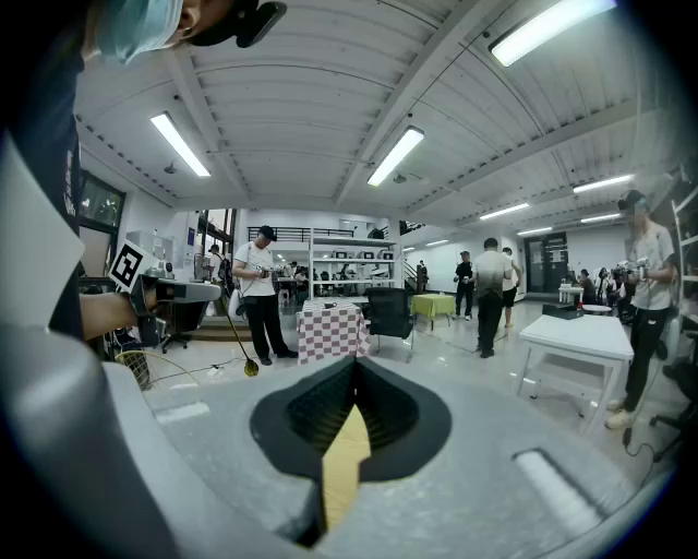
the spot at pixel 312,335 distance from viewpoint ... 169.0cm
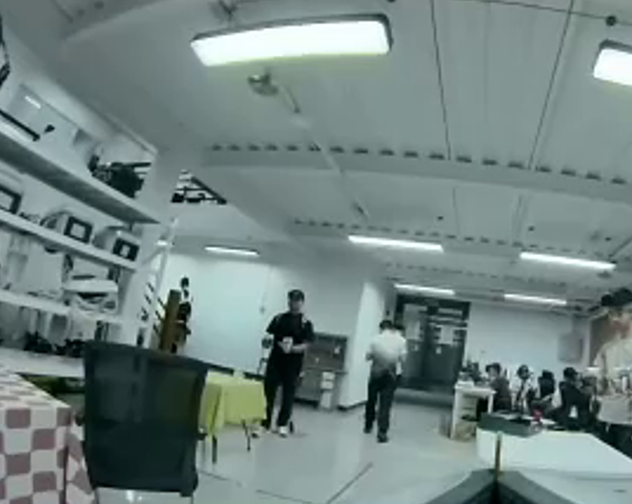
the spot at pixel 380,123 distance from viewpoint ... 316.4cm
